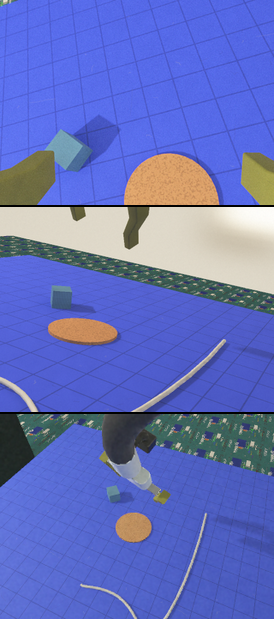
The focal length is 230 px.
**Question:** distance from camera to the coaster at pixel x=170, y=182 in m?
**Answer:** 0.241 m

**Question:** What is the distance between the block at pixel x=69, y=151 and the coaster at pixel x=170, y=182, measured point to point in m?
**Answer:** 0.115 m

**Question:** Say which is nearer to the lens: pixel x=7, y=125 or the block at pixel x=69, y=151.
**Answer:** the block at pixel x=69, y=151

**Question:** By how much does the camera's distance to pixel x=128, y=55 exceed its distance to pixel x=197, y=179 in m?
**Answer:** 0.079 m

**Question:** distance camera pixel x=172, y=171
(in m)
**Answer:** 0.245 m

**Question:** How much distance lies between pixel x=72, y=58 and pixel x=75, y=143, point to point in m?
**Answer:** 0.139 m

